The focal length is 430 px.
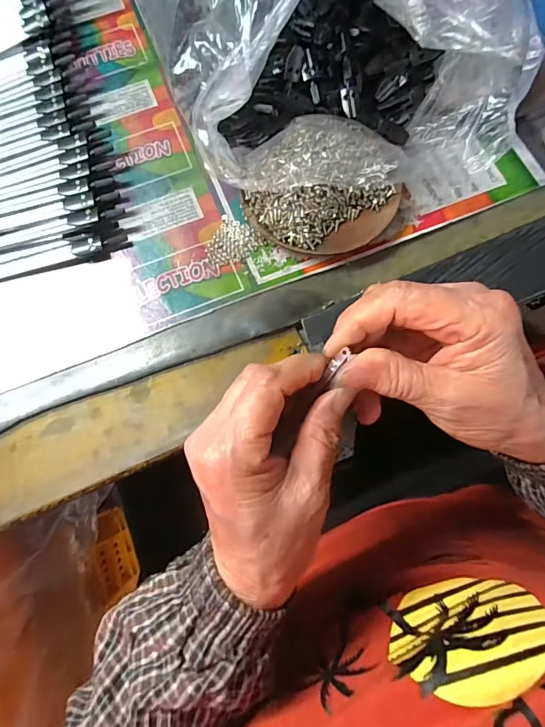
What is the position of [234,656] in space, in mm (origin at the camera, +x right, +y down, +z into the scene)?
(-20, 132, 217)

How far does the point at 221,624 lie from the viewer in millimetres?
214

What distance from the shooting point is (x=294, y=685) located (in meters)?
0.26

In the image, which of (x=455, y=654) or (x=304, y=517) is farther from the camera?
(x=455, y=654)

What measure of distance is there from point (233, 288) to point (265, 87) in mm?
159

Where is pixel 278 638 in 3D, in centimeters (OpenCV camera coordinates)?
(0.1, 15.8, 27.7)

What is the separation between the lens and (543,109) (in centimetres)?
34.8

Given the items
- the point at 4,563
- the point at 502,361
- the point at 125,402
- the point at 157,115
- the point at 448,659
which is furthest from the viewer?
the point at 4,563

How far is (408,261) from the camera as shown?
0.32 m

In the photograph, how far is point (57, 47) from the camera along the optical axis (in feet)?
1.04

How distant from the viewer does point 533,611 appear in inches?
9.49

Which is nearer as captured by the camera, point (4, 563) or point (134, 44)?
point (134, 44)

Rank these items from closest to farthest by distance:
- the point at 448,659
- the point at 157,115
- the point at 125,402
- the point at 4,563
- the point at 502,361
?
1. the point at 502,361
2. the point at 448,659
3. the point at 125,402
4. the point at 157,115
5. the point at 4,563

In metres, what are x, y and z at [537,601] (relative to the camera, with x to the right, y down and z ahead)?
(0.132, 0.117, 0.246)

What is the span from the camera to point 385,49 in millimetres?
313

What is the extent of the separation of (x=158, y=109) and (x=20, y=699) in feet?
1.92

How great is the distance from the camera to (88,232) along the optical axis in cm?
30.3

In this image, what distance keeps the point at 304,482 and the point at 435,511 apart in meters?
0.20

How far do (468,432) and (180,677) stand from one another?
17.6 cm

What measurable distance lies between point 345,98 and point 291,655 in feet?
1.24

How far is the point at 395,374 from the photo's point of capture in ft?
0.67

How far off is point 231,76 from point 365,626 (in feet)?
1.11
